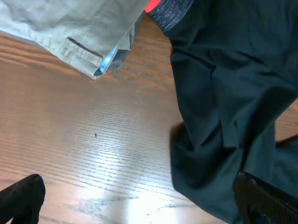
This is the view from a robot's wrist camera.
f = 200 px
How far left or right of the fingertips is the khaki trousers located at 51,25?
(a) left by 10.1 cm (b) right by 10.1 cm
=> (a)
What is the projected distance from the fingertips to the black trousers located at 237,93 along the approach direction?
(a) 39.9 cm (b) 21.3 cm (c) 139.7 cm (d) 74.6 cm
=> (b)
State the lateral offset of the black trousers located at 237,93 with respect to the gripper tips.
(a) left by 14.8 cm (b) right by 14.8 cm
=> (b)
